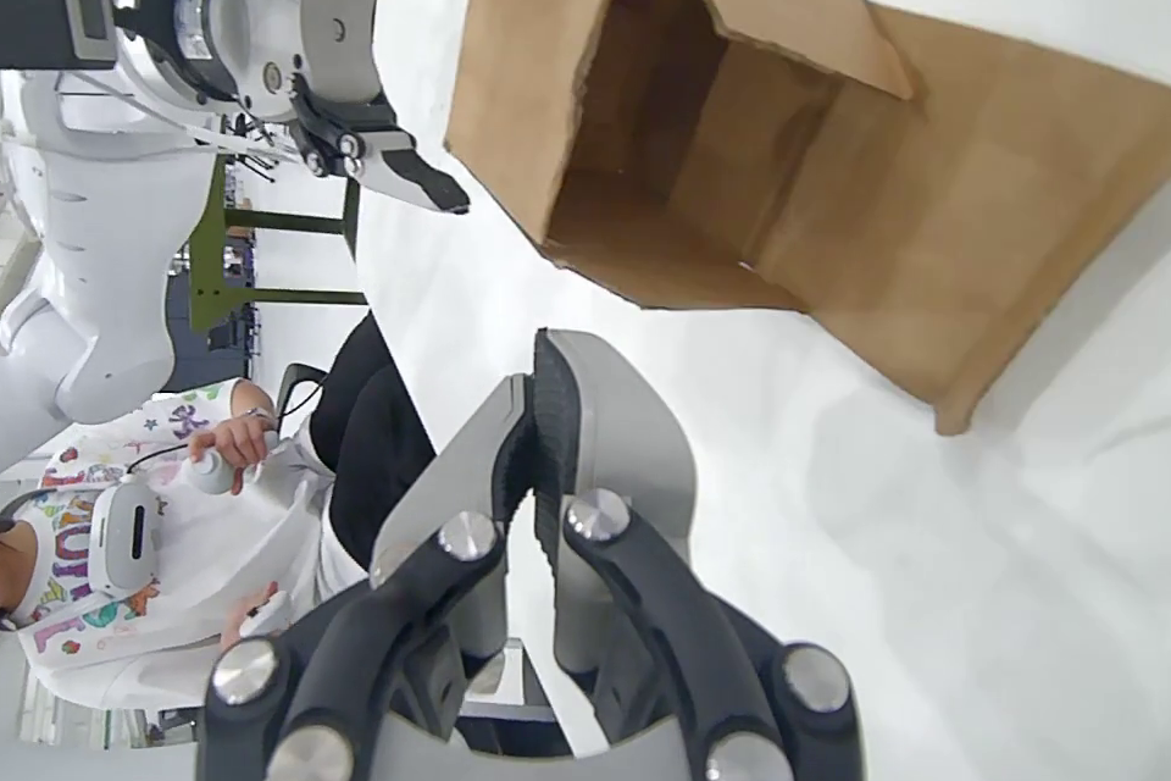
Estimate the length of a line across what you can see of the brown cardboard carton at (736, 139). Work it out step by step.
True span ≈ 17.8 cm
Opposite edges: (464, 36), (1081, 270)
Span in pixels = √((1081 − 464)² + (270 − 36)²) = 660 px
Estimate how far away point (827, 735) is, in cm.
6.0
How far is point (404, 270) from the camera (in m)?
0.539
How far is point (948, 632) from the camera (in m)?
0.145
